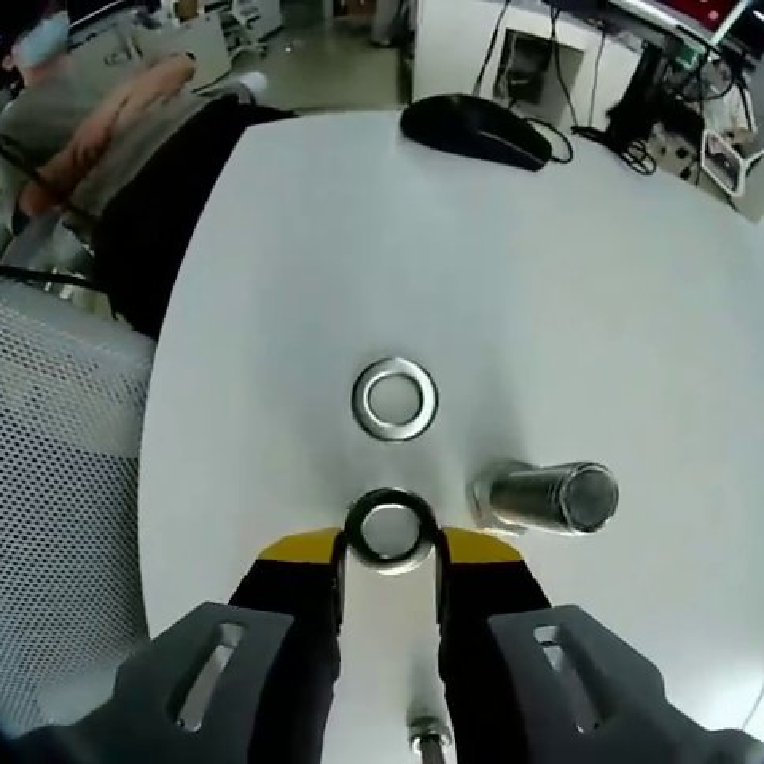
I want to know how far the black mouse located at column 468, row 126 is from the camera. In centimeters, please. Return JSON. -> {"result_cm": 17.2}
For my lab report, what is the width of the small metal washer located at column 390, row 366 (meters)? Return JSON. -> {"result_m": 0.036}
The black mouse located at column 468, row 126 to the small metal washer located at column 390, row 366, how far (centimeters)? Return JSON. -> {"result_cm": 17.6}
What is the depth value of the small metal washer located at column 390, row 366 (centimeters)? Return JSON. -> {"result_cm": 14.6}
